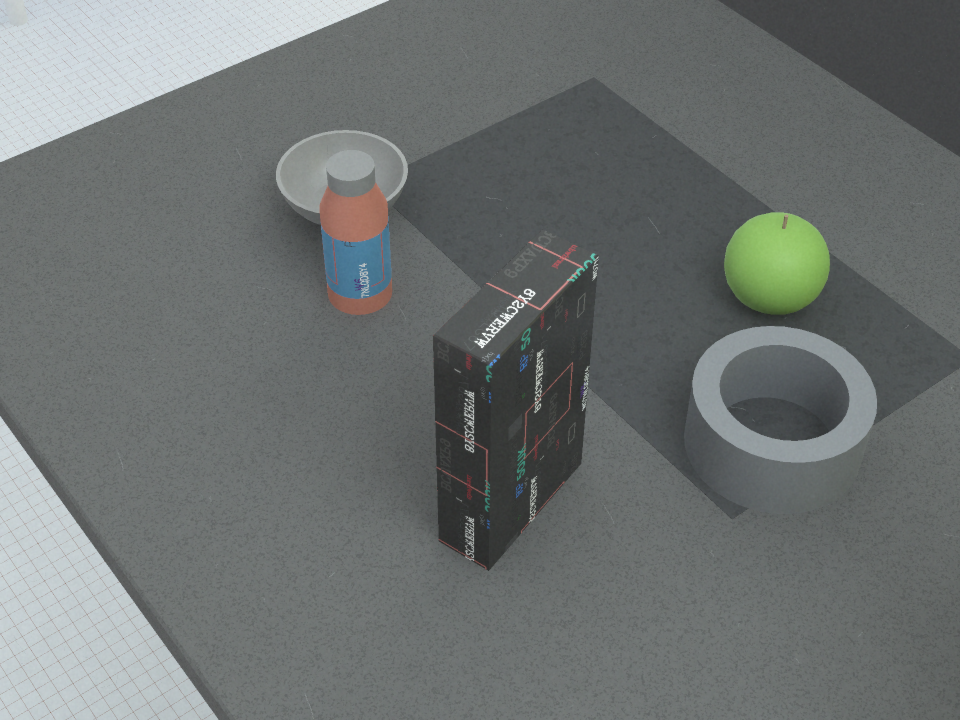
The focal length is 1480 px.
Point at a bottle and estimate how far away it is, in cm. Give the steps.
Pixel: (355, 235)
Edge pixels: (322, 234), (388, 230)
Apparent span = √((388 − 322)² + (234 − 230)²) = 66 px
True span ≈ 4.3 cm
Distance = focal length × true span / apparent span = 1480 × 4.3 / 66 = 96.4 cm
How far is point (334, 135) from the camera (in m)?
1.064
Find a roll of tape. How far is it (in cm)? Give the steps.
Pixel: (795, 380)
Edge pixels: (763, 511), (796, 329)
Apparent span = √((796 − 763)² + (511 − 329)²) = 185 px
True span ≈ 11.7 cm
Distance = focal length × true span / apparent span = 1480 × 11.7 / 185 = 93.6 cm
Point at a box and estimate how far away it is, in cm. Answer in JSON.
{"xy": [512, 396], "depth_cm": 75.7}
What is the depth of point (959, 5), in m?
1.261
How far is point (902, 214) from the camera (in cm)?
105.4
